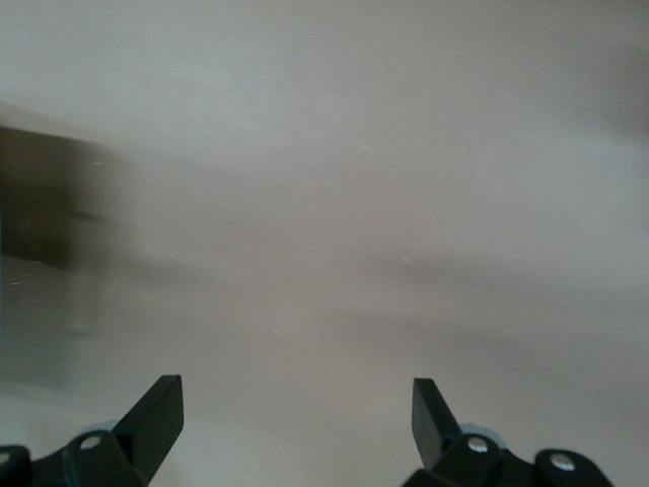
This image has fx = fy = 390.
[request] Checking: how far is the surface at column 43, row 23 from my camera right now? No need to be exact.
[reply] 47 centimeters
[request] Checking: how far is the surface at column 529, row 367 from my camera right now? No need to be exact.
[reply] 49 centimeters
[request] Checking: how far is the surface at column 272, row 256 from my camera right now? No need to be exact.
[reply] 50 centimeters
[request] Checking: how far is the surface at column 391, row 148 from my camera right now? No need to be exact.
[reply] 46 centimeters
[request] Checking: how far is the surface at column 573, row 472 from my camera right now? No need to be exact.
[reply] 9 centimeters
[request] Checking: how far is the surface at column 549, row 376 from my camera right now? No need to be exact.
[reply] 49 centimeters
